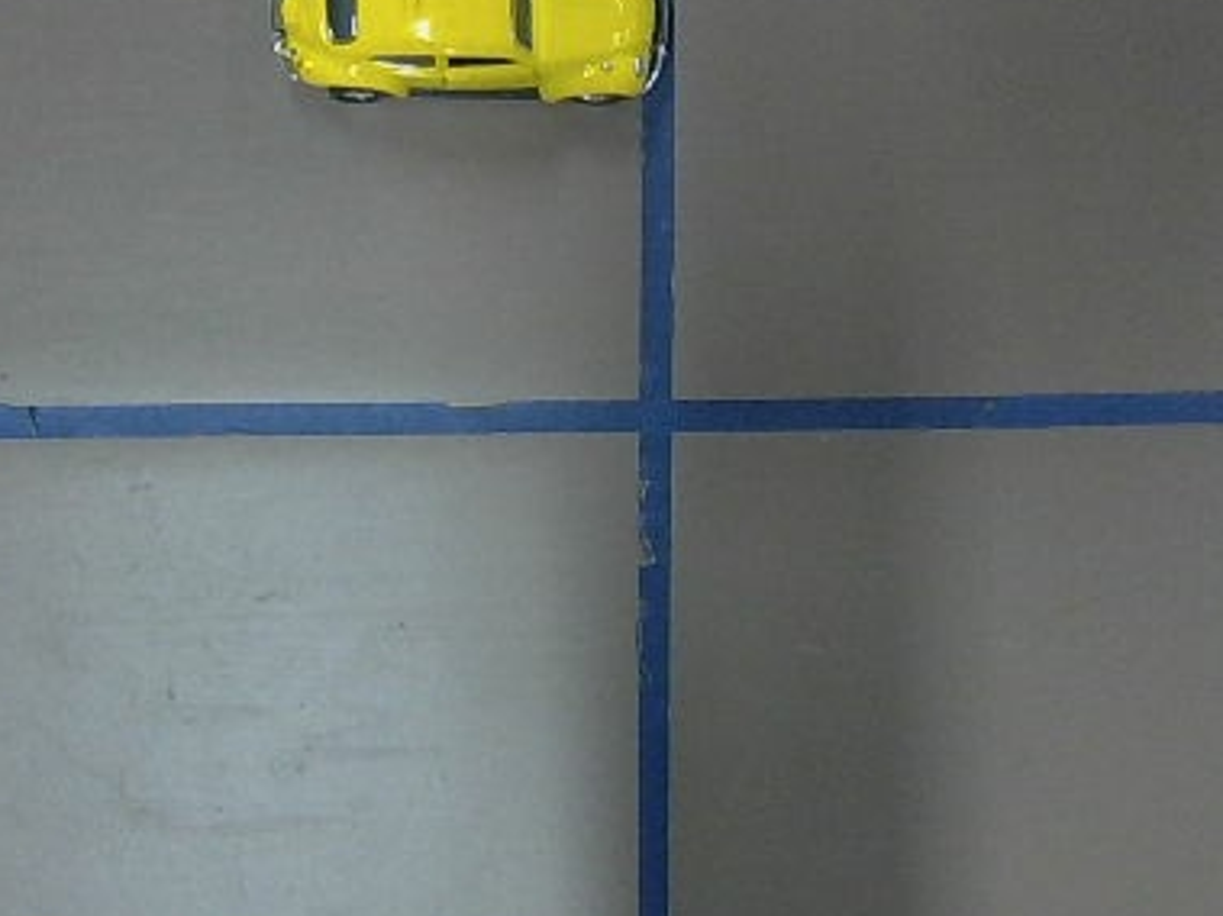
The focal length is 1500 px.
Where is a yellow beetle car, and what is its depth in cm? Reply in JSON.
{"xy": [392, 11], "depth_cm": 41.1}
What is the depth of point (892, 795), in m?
0.478
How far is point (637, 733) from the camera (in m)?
0.475
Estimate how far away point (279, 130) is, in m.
0.447
